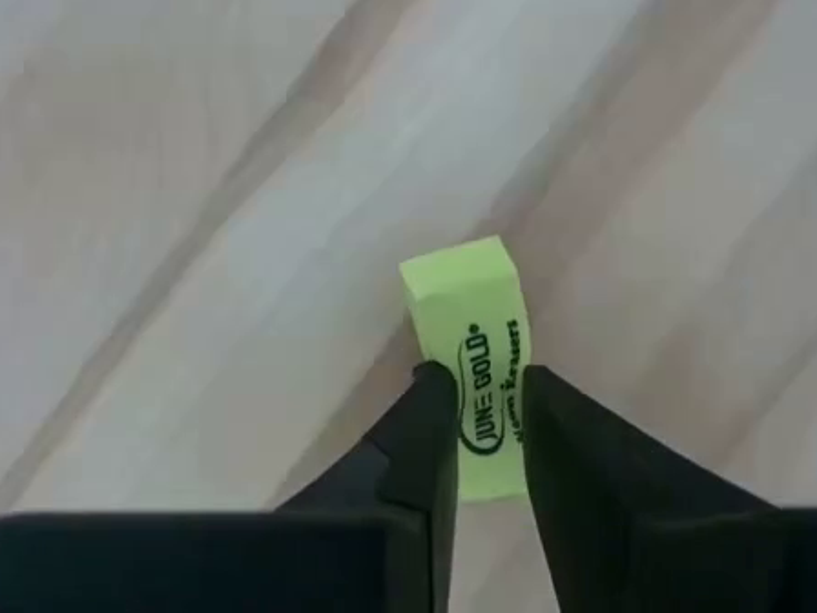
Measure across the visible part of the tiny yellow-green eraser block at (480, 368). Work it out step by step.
Real span ≈ 4.8 cm
Opposite edges: (452, 247), (511, 495)
Span in pixels = √((511 - 452)² + (495 - 247)²) = 255 px
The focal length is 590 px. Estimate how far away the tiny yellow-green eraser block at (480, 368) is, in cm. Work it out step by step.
Depth = focal length × real span / span in pixels = 590 × 4.8 / 255 = 11.1 cm
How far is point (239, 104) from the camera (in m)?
0.114
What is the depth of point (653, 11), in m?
0.116
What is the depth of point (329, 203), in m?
0.116
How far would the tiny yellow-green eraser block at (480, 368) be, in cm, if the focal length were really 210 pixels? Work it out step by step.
Depth = focal length × real span / span in pixels = 210 × 4.8 / 255 = 4.0 cm
